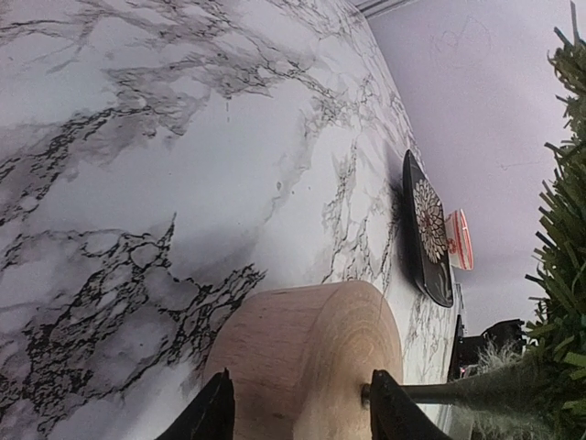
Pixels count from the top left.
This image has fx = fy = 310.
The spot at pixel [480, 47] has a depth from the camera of 20.7 in.
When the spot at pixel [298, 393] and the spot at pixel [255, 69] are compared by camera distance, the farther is the spot at pixel [255, 69].
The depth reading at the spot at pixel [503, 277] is 26.6 in.
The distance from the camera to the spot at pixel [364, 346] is 5.1 in.
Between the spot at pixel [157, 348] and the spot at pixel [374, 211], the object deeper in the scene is the spot at pixel [374, 211].
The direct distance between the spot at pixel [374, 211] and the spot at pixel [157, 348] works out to 9.7 in.
